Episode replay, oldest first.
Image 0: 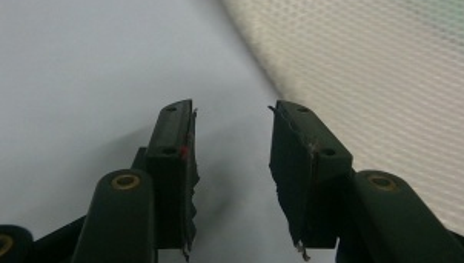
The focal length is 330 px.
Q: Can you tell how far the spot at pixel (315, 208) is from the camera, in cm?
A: 8.0 centimetres
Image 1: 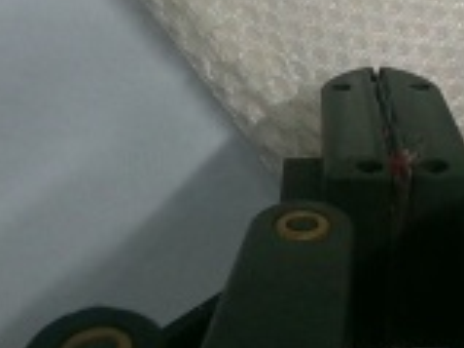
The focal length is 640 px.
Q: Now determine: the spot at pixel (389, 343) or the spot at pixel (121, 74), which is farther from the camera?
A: the spot at pixel (121, 74)
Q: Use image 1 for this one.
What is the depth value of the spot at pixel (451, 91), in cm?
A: 10.9 centimetres
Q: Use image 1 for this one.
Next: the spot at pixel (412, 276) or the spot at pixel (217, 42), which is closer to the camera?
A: the spot at pixel (412, 276)
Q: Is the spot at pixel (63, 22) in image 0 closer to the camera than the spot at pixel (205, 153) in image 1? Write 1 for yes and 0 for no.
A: 0
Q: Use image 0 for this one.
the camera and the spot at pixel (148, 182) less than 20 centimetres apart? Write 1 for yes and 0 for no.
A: 1
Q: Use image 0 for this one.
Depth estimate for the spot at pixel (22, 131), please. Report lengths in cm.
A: 12.0 centimetres
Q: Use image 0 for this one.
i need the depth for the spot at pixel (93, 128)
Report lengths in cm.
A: 12.5 centimetres
